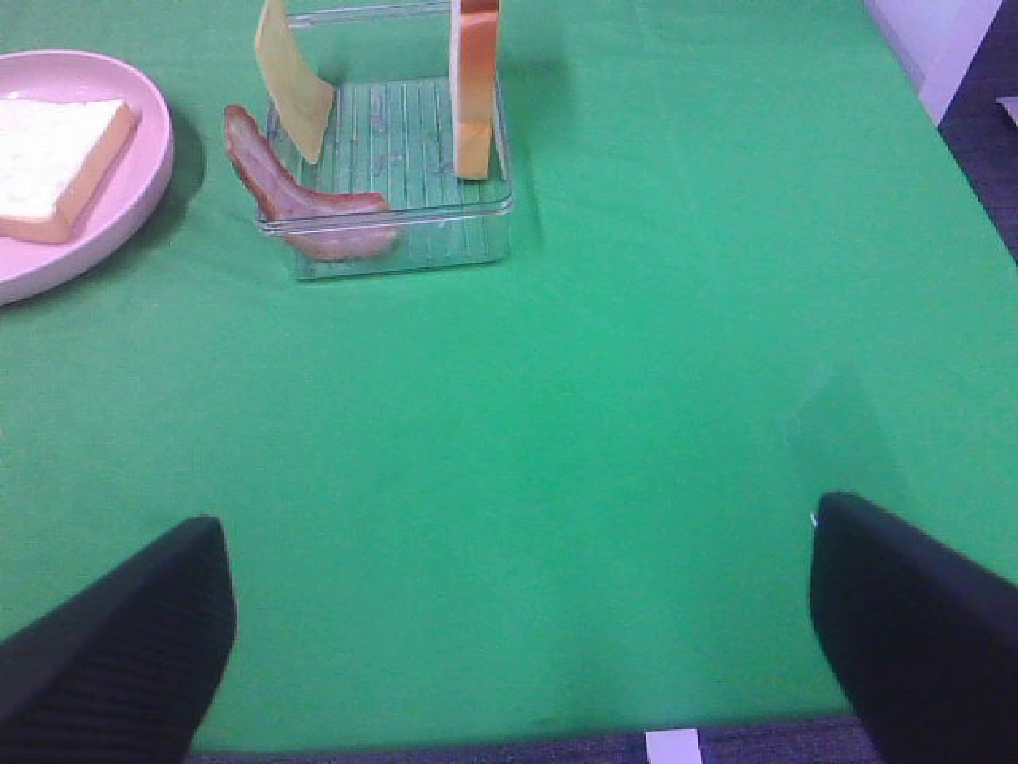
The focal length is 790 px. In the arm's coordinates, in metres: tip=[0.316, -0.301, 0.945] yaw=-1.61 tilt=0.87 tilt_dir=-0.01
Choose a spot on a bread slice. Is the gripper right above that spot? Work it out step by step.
Bread slice: at (468, 83)
Spot straight below the gripper: (515, 701)
Offset right in the picture ≈ -0.023 m
Offset up in the picture ≈ 0.301 m
Picture right, in the arm's axes = (cos(yaw), sin(yaw)) = (cos(-1.61), sin(-1.61)) = (-0.039, -0.999)
Picture up, in the arm's axes = (-sin(yaw), cos(yaw)) = (0.999, -0.039)
Move = offset right × picture right + offset up × picture up = -0.023 × (-0.039, -0.999) + 0.301 × (0.999, -0.039) = (0.302, 0.011) m
Target = tip + move = (0.316, -0.301) + (0.302, 0.011) = (0.618, -0.290) m
Length of the move = √(0.302² + 0.011²) = 0.302 m
Lined up (within 0.02 m)? 0.302 ≥ 0.02, so no
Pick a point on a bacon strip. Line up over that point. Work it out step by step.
Bacon strip: at (280, 198)
Spot straight below the gripper: (515, 701)
Offset right in the picture ≈ -0.121 m
Offset up in the picture ≈ 0.241 m
Picture right, in the arm's axes = (cos(yaw), sin(yaw)) = (cos(-1.61), sin(-1.61)) = (-0.039, -0.999)
Picture up, in the arm's axes = (-sin(yaw), cos(yaw)) = (0.999, -0.039)
Move = offset right × picture right + offset up × picture up = -0.121 × (-0.039, -0.999) + 0.241 × (0.999, -0.039) = (0.245, 0.111) m
Target = tip + move = (0.316, -0.301) + (0.245, 0.111) = (0.561, -0.190) m
Length of the move = √(0.245² + 0.111²) = 0.269 m
Already lined up (within 0.02 m)? 0.269 ≥ 0.02, so no
